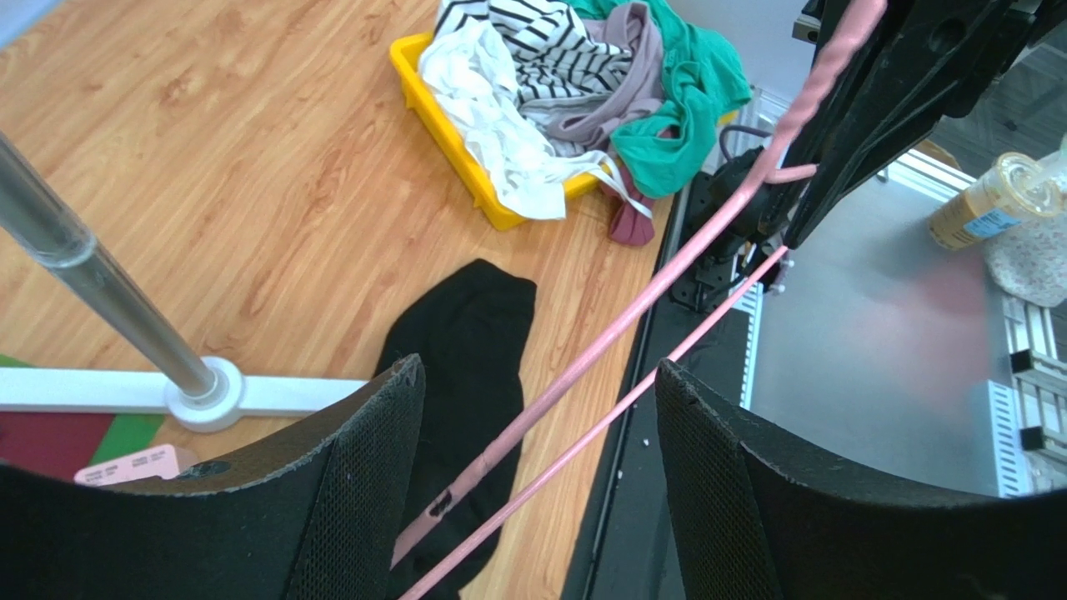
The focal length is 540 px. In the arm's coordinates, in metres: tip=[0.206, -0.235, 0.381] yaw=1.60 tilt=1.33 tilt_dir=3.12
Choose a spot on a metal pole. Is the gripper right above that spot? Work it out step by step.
Metal pole: pixel (38, 219)
Spot straight below the gripper: (445, 503)
Gap right in the picture: about -0.186 m
Gap up in the picture: about 0.072 m
Picture right, in the arm's axes = (cos(yaw), sin(yaw)) = (cos(1.60), sin(1.60)) = (-0.029, 1.000)
Picture up, in the arm's axes = (-sin(yaw), cos(yaw)) = (-1.000, -0.029)
Move = gap right * picture right + gap up * picture up = -0.186 * (-0.029, 1.000) + 0.072 * (-1.000, -0.029) = (-0.067, -0.188) m
New position = tip + move = (0.206, -0.235) + (-0.067, -0.188) = (0.139, -0.423) m
Length of the move = sqrt((-0.067)^2 + (-0.188)^2) = 0.200 m
Lined up (within 0.02 m)? 0.200 >= 0.02, so no
